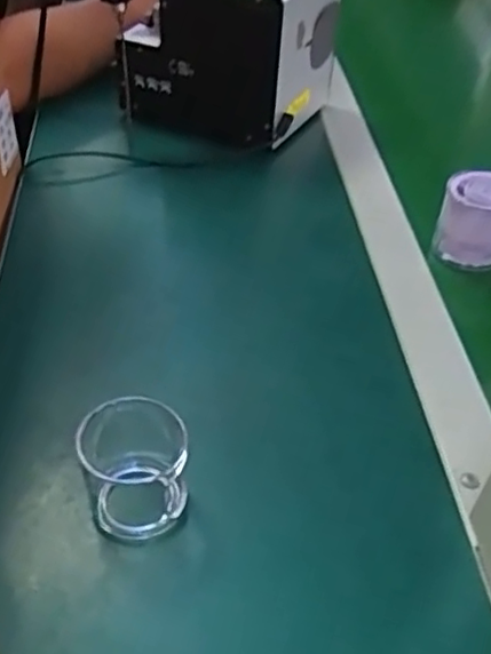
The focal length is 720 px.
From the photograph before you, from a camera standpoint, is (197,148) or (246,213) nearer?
(246,213)

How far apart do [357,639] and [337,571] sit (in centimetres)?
4.0

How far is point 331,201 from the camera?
2.131 feet

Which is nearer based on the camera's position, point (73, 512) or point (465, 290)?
point (73, 512)

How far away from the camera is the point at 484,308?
0.59 m

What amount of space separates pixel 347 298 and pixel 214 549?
0.23 meters

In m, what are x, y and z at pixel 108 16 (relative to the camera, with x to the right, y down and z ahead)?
(-0.150, -0.334, 0.791)

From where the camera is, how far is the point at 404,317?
1.878ft

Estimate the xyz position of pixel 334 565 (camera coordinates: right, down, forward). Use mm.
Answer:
(48, 130, 397)

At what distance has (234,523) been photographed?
42.2 centimetres

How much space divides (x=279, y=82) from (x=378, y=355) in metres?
0.29

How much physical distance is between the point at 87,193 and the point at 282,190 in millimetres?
186

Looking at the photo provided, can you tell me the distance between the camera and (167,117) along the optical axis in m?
0.75

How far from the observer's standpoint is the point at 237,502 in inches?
17.17

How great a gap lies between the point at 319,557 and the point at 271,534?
0.03 m

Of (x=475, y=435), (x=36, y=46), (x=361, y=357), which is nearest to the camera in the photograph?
(x=475, y=435)

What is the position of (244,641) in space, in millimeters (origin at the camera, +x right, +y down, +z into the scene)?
(-1, 159, 358)

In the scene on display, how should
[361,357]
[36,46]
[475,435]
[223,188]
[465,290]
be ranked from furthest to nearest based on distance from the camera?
[36,46], [223,188], [465,290], [361,357], [475,435]

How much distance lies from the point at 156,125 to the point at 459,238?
33.3 centimetres

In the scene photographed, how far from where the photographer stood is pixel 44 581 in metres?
0.37

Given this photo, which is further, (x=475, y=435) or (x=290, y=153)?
(x=290, y=153)

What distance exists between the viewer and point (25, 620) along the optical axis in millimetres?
357

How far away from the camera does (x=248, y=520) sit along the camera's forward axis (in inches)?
16.69
